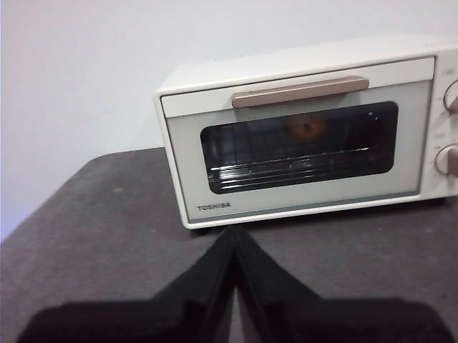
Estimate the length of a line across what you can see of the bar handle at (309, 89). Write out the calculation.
True span: about 13.6 cm
Endpoints: (231, 101), (368, 81)
Span in pixels = sqrt((368 - 231)^2 + (101 - 81)^2) = 138 px
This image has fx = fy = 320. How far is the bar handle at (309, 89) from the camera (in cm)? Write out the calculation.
Depth = focal length * true span / span in pixels = 320 * 13.6 / 138 = 31.5 cm
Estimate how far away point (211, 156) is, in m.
0.38
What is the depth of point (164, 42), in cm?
70.3
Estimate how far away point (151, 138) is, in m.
0.80
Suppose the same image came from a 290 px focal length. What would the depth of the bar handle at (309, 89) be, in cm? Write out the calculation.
Depth = focal length * true span / span in pixels = 290 * 13.6 / 138 = 28.6 cm
